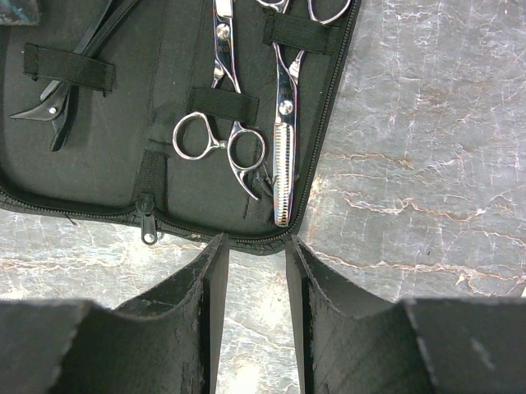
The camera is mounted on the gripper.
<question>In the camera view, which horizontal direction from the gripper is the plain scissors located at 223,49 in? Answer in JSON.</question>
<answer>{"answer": "left"}</answer>
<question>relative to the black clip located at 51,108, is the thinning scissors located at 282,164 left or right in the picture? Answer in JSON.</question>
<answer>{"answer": "right"}</answer>
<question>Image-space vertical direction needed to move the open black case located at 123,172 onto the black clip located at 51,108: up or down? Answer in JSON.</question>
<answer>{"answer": "up"}</answer>
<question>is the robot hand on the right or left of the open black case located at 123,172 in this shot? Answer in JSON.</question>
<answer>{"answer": "right"}</answer>
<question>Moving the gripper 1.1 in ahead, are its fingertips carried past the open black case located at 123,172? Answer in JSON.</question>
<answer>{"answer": false}</answer>
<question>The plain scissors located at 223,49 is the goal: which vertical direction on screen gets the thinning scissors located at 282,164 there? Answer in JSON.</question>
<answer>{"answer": "up"}</answer>
